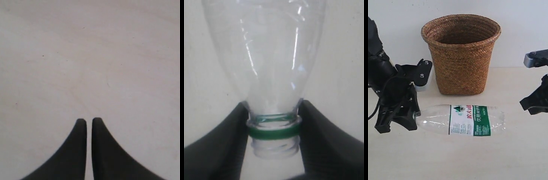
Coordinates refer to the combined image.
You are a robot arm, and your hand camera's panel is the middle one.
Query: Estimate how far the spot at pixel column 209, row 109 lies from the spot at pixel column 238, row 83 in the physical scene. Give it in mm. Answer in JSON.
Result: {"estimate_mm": 55}
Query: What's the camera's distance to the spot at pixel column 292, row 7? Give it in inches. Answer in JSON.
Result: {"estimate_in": 9.1}
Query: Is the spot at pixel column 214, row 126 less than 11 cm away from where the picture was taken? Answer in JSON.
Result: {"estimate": false}
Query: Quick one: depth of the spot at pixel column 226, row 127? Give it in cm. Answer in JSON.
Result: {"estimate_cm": 9.2}
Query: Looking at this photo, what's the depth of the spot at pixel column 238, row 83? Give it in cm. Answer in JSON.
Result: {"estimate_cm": 24.6}
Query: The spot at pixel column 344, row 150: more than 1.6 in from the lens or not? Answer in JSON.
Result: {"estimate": true}
